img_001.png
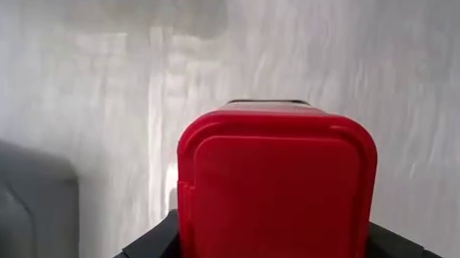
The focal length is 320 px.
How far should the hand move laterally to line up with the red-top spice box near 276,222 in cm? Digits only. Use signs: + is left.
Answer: -0.1
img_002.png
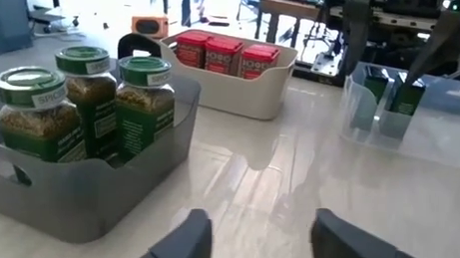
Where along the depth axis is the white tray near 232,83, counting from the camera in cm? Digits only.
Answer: 52.8
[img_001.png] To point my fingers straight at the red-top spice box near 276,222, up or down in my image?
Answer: up
